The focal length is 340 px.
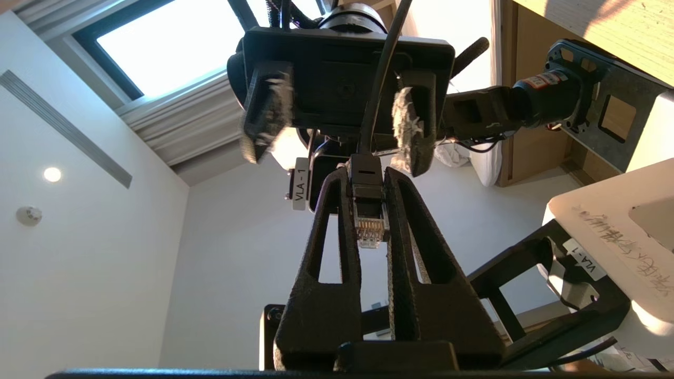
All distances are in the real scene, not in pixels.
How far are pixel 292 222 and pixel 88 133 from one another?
1.433m

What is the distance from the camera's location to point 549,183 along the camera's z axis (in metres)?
1.895

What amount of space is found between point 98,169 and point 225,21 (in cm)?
131.4

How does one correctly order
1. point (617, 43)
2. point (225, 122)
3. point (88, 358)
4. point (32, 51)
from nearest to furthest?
point (617, 43) < point (88, 358) < point (32, 51) < point (225, 122)

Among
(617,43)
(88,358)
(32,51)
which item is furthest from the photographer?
(32,51)

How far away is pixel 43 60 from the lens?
6.809 ft

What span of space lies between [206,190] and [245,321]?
1.348 metres

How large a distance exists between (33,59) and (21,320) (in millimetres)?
1476

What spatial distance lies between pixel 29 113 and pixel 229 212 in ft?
4.287

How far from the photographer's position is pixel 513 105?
56.1cm

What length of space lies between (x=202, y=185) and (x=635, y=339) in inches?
122.82

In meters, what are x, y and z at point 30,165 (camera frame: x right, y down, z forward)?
(-1.595, -0.123, 1.768)

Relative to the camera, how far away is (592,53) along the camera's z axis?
1.660 feet

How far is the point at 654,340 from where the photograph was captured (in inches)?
9.81

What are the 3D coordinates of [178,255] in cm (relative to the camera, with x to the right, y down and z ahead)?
(-120.1, 49.6, 256.8)

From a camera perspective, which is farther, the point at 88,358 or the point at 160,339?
the point at 160,339

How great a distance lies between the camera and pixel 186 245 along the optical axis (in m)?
2.609

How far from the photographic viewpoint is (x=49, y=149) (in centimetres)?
190.9

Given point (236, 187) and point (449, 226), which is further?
point (236, 187)

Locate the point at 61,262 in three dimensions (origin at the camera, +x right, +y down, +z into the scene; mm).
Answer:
(-1426, 377, 1756)

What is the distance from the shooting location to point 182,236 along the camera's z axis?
269.6 centimetres

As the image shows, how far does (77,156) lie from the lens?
2.074 m

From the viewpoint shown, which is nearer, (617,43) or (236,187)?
(617,43)
